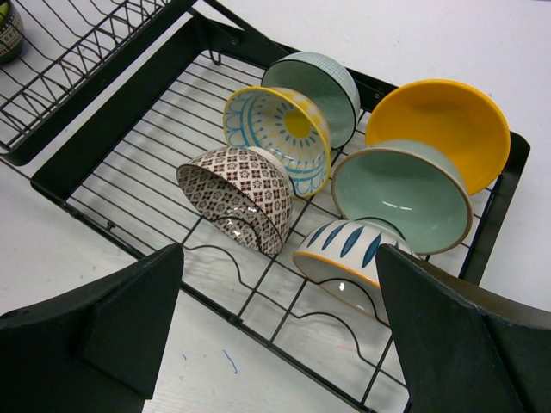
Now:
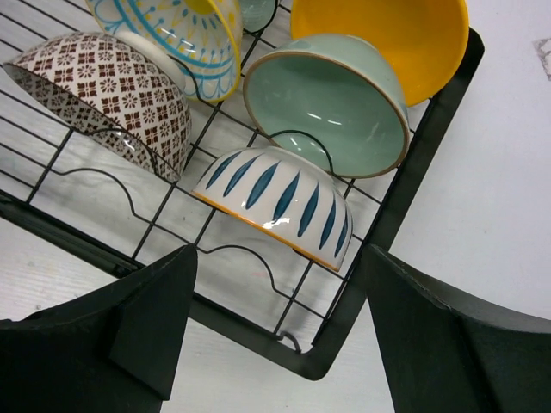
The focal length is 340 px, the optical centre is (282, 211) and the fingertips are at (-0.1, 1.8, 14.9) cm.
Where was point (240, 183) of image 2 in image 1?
[335, 240]
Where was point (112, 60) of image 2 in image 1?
[247, 160]
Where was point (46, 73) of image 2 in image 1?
[209, 167]
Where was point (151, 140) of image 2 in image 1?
[268, 211]
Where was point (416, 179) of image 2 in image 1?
[484, 254]
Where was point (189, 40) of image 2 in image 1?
[289, 155]
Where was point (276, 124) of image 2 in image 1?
[356, 212]
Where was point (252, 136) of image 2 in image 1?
[338, 219]
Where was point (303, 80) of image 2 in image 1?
[379, 175]
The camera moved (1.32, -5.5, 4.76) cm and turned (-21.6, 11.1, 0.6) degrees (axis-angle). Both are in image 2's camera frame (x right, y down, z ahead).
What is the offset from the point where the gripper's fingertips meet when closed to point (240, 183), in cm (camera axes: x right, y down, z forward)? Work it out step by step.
In image 1: (335, 240)
Lens distortion: small
Corrected for the turn = (335, 240) rotated by (21.6, -11.1, -0.6) degrees = (268, 109)
Shift in y = 109 - 183 = -74 px
Pixels from centre = 109 - 211 = -102 px
Depth = (focal length · move down - pixels from centre · move ahead) / shift = (340 · (-5.5) - (-102) · 4.76) / (-74) = (-1870 - (-485.52)) / (-74) = -1384.48 / (-74) = 18.7 cm
Right of the camera = (x - centre x) · depth / focal length = (240 - 282) · 18.7 / 340 = -2.3 cm
Down from the camera = (y - centre y) · depth / focal length = (183 - 211) · 18.7 / 340 = -1.5 cm
Offset = (right, down, depth) - fingertips = (-2.3, -1.5, 18.7) - (-0.1, 1.8, 14.9) = (-2.2, -3.3, 3.8) cm
Between the fingers? no
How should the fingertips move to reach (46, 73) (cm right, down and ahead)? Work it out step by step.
In image 1: (209, 167)
Lens distortion: small
Corrected for the turn = (209, 167) rotated by (21.6, -11.1, -0.6) degrees = (118, 15)
Shift in x = 118 - 46 = 72 px
Pixels from centre = 118 - 282 = -164 px
Depth = (focal length · move right - pixels from centre · move ahead) / shift = (340 · 1.32 - (-164) · 4.76) / 72 = (448.8 - (-780.64)) / 72 = 1229.44 / 72 = 17.1 cm
Right of the camera ≈ -12.0 cm
Down from the camera ≈ -7.1 cm
Offset = (right, down, depth) - fingertips = (-12.0, -7.1, 17.1) - (-0.1, 1.8, 14.9) = (-11.9, -8.9, 2.2) cm
Between the fingers? no
